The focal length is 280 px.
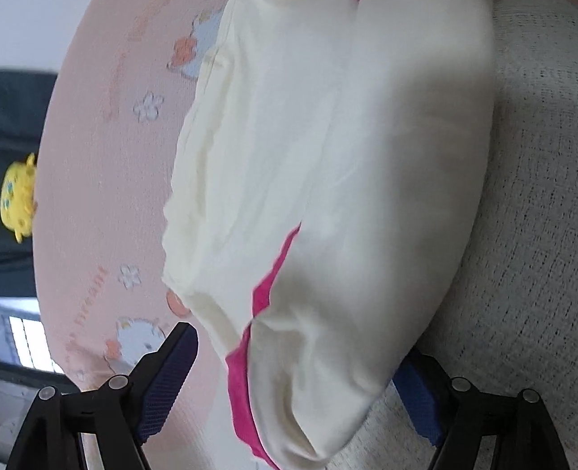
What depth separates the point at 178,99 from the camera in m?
0.368

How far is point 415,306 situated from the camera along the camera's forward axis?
0.081m

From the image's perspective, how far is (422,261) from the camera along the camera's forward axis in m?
0.080

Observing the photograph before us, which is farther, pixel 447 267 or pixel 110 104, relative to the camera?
pixel 110 104

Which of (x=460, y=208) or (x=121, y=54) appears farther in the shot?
(x=121, y=54)

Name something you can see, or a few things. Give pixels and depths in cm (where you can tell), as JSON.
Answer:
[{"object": "pink cartoon-print blanket", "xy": [112, 167], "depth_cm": 38.0}, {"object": "cream garment", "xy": [314, 159]}, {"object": "yellow plush toy", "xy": [18, 194]}]

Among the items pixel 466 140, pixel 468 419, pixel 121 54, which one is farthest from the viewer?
pixel 121 54

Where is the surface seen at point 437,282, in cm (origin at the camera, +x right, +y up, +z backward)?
(4.9, -1.5, -8.1)

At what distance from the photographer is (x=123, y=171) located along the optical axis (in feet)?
1.250

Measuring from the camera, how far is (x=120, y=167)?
380 mm

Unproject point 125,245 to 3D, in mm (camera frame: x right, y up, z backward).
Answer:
(-271, -15, -400)

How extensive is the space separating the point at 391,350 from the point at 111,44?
0.588m

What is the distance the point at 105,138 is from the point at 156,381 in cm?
45.5

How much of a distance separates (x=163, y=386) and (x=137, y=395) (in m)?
0.014

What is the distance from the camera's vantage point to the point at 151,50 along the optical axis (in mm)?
352

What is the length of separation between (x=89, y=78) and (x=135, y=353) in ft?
1.736

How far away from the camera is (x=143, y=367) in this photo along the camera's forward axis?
76 mm

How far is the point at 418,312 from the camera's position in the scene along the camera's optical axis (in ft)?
0.267
